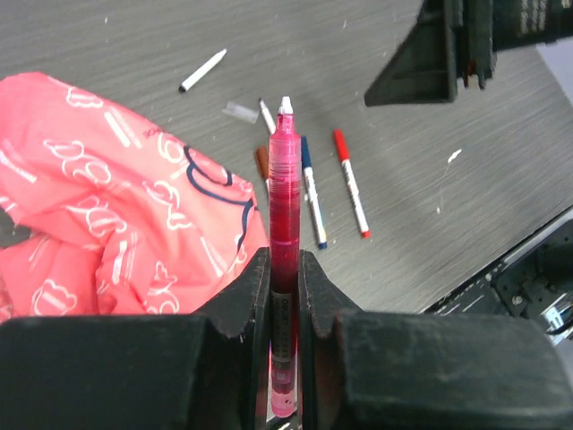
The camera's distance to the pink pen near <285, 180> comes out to 10.3 cm.
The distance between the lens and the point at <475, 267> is 46.6 cm.
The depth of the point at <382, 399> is 3.1 cm.
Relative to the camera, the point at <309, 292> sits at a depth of 9.6 cm.
